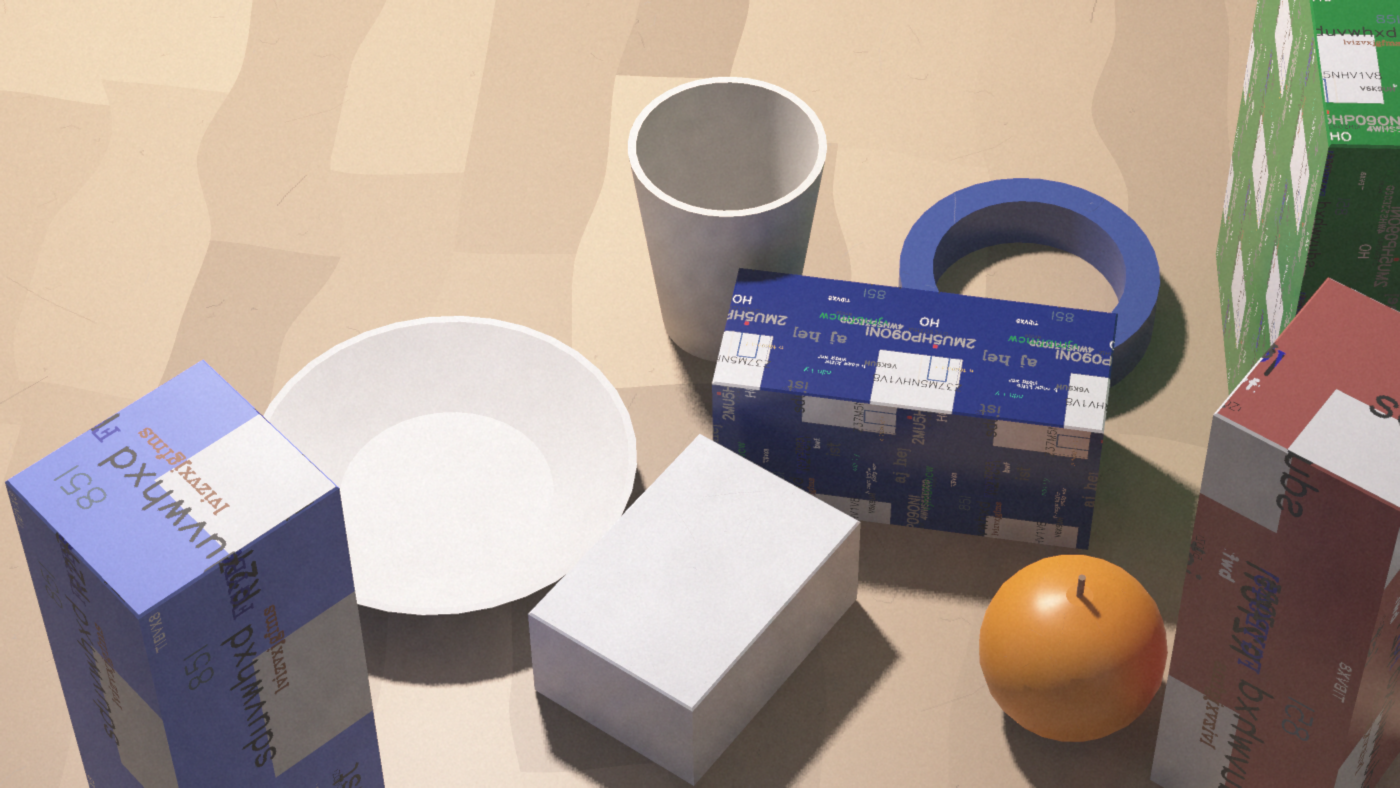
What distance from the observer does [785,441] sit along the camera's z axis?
115.9 centimetres

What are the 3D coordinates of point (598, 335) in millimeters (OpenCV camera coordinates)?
(-40, -23, 1250)

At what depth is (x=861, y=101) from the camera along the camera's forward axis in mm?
1337

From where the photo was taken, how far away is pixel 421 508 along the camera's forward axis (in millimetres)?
1187

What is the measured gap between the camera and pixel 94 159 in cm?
131.8

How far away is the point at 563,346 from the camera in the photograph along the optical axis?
121.4cm

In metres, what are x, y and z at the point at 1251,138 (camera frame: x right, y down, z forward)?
(0.207, -0.096, 1.179)

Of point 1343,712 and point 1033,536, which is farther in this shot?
point 1033,536

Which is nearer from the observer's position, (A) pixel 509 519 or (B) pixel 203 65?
(A) pixel 509 519

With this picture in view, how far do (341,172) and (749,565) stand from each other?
30.0cm

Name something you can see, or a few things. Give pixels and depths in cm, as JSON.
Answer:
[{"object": "plate", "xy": [462, 458], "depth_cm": 120.3}, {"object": "cup", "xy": [723, 170], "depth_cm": 123.7}]

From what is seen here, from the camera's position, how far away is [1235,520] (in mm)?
985

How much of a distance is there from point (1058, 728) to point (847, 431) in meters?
0.137

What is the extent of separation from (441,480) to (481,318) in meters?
0.069

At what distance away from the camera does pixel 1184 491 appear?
47.02 inches

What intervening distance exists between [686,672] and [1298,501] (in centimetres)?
23.3

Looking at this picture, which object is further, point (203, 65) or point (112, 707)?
point (203, 65)

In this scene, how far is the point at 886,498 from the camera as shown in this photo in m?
1.173
